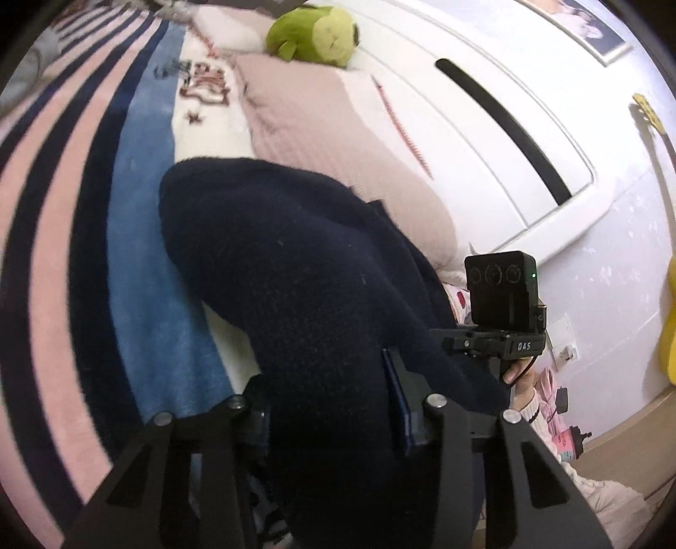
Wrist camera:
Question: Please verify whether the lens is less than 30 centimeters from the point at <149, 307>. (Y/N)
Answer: Y

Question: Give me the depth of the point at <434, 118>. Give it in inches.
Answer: roughly 21.8 inches

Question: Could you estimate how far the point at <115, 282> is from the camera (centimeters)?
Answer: roughly 12.4 centimeters

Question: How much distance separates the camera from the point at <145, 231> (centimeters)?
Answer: roughly 15.6 centimeters

